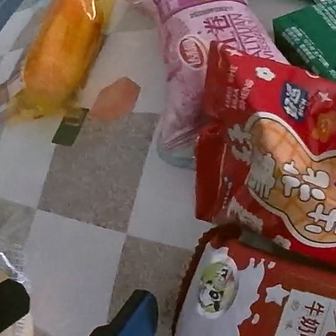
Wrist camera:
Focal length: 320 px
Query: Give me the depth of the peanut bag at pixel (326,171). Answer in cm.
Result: Approx. 8.2 centimetres.
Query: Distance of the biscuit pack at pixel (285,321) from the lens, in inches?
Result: Approx. 3.3 inches.
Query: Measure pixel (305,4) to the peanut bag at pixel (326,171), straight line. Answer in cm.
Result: Approx. 12.9 centimetres.
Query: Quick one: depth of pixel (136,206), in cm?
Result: Approx. 15.0 centimetres.
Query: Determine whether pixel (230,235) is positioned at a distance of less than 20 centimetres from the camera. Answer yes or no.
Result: Yes.
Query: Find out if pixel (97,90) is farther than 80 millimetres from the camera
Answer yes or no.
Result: Yes.
